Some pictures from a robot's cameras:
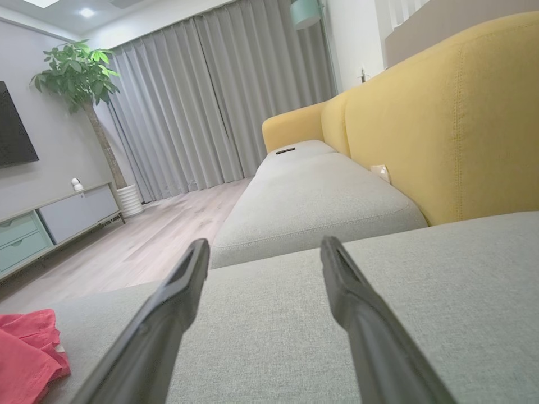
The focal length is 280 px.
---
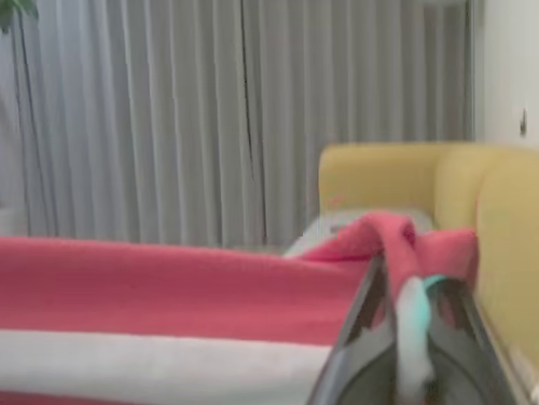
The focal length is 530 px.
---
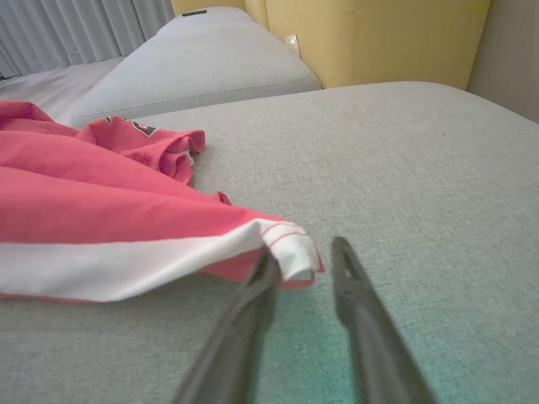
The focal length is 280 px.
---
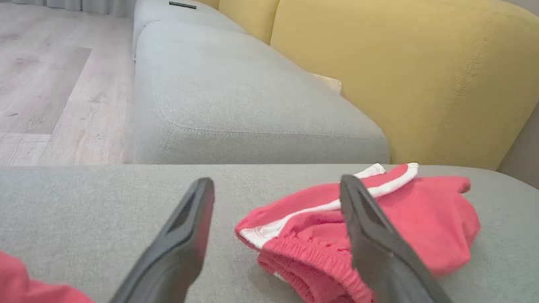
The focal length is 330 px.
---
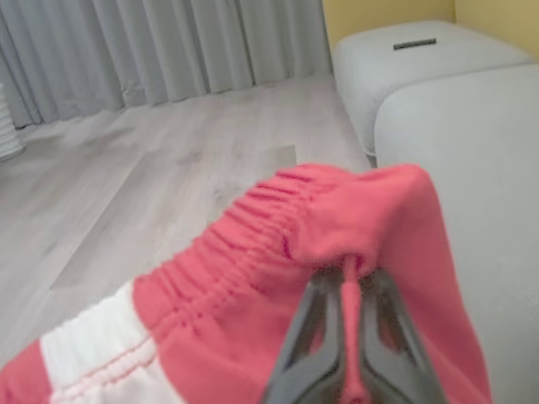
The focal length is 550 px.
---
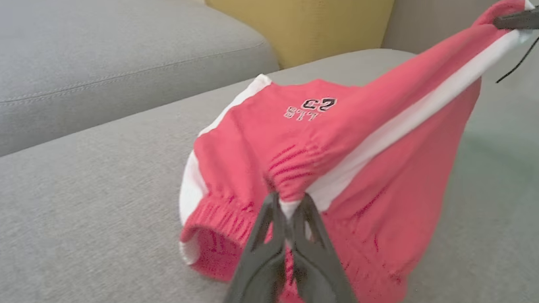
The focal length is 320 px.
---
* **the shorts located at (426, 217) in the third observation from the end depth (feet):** 1.1
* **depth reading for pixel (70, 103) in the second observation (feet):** 12.7
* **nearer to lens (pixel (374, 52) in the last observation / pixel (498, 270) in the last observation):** pixel (498, 270) in the last observation
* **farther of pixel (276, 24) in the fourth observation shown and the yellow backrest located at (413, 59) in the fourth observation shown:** pixel (276, 24) in the fourth observation shown
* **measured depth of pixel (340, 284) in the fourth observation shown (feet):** 0.7
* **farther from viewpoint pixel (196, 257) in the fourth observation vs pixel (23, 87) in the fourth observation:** pixel (23, 87) in the fourth observation
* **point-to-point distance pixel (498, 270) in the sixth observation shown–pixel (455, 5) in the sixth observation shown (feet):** 2.4
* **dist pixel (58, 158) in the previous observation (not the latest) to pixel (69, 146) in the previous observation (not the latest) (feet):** 0.6
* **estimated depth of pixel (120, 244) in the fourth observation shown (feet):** 0.9
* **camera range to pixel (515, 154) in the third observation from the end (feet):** 2.8
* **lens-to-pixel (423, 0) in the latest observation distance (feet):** 2.6
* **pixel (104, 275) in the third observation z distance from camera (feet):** 0.4
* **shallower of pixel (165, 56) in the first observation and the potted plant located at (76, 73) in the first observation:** potted plant located at (76, 73) in the first observation
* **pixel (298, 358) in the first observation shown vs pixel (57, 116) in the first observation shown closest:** pixel (298, 358) in the first observation shown
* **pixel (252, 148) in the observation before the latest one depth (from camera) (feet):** 8.0
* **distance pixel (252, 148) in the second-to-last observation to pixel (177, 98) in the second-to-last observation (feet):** 4.6
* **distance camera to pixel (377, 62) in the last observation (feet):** 1.8
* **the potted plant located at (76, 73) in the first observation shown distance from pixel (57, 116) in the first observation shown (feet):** 1.6
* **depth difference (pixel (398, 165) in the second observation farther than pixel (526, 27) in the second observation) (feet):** 2.3
